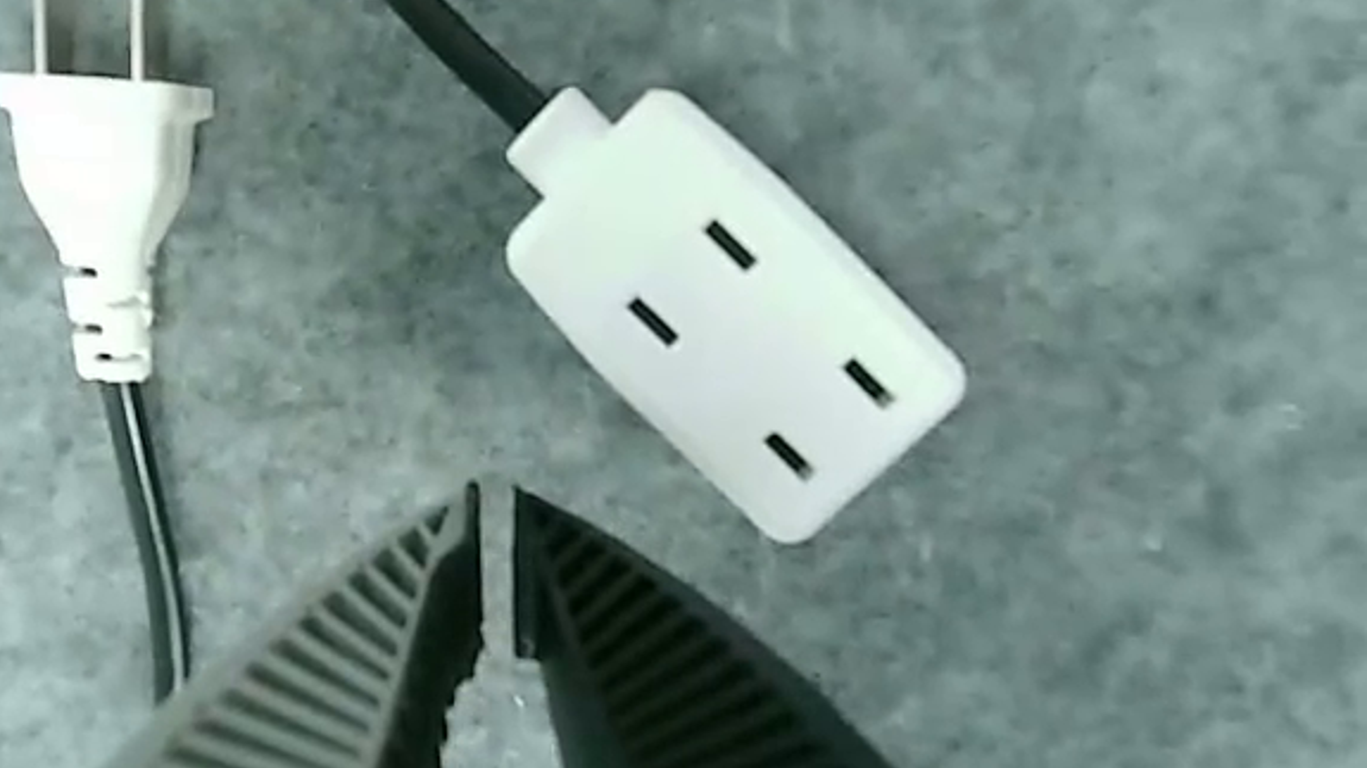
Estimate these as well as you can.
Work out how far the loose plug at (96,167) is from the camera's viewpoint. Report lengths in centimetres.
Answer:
roughly 13.0 centimetres
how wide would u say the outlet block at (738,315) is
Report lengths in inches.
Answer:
roughly 1.2 inches
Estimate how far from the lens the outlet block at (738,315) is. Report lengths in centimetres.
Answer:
roughly 11.9 centimetres
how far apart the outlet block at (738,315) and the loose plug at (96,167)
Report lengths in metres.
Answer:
roughly 0.079 metres
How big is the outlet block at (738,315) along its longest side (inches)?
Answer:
roughly 2.2 inches
